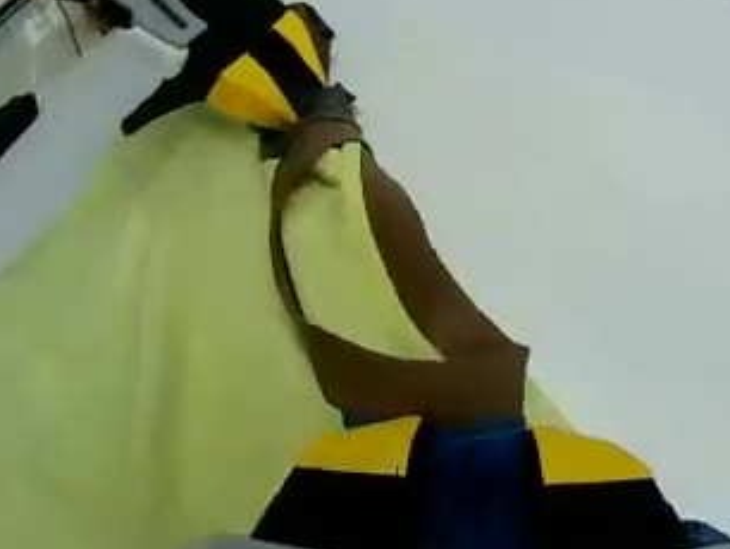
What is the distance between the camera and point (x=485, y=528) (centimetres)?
10.5 centimetres.

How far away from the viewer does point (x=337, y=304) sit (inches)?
6.9 inches.

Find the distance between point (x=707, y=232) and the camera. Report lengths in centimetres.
14.9 centimetres.

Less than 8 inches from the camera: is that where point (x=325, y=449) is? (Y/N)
Y.

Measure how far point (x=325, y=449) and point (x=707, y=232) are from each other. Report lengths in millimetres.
146 millimetres.

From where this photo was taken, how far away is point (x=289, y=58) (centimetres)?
24.7 centimetres.

